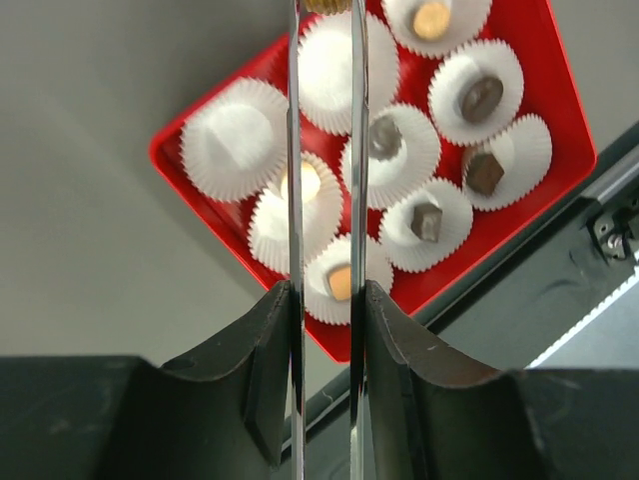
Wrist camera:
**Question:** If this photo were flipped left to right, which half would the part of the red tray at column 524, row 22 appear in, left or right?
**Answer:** Left.

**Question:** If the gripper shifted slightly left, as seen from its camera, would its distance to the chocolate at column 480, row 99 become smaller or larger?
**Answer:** Larger.

